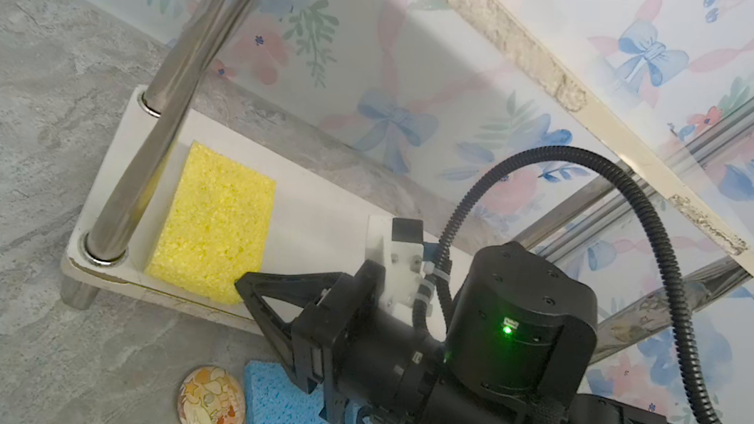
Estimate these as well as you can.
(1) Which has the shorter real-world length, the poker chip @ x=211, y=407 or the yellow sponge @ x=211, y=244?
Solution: the poker chip
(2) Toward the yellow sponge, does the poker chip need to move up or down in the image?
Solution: up
